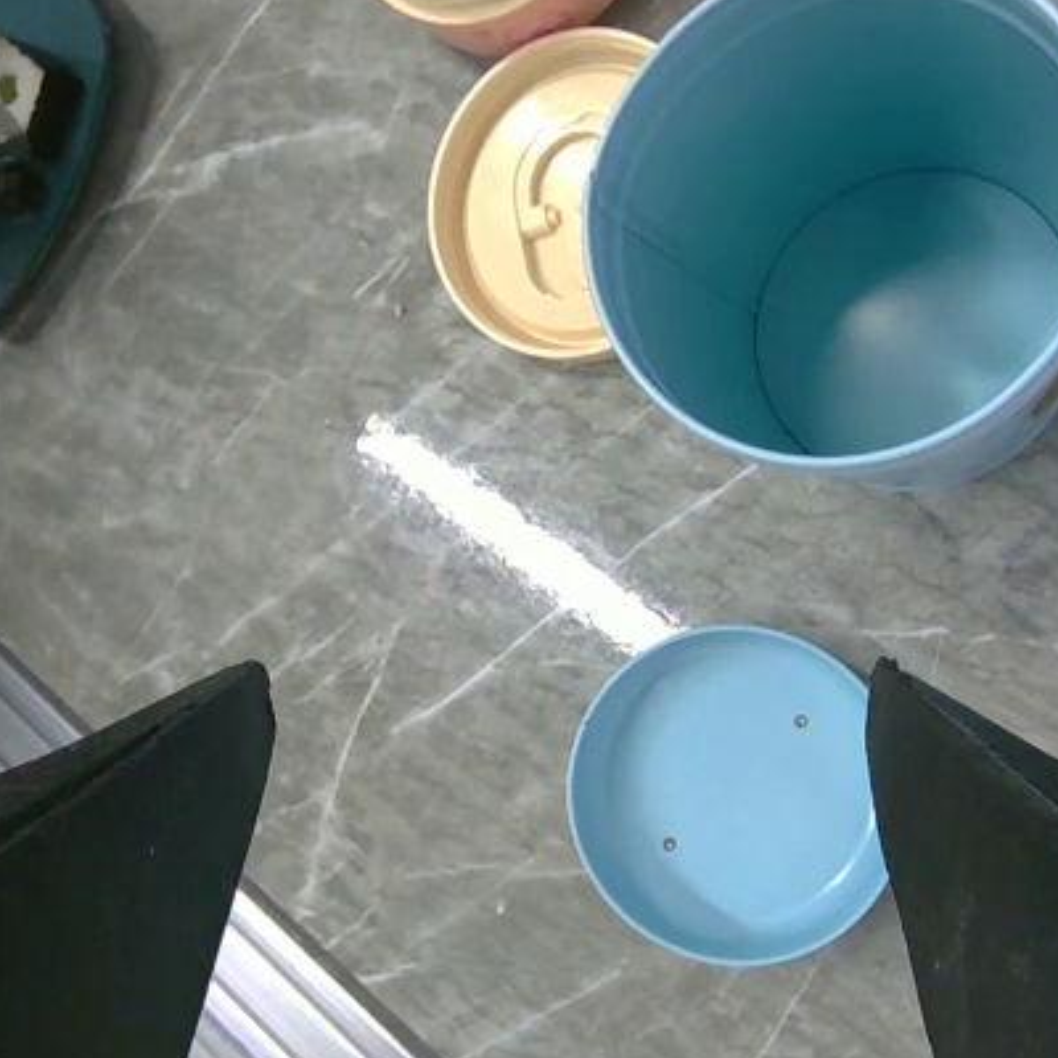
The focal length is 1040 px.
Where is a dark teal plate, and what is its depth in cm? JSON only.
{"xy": [40, 3], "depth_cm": 47.3}
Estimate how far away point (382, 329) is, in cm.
42.9
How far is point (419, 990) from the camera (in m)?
0.44
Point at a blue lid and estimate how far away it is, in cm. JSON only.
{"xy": [718, 771], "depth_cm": 36.7}
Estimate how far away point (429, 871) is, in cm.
43.1
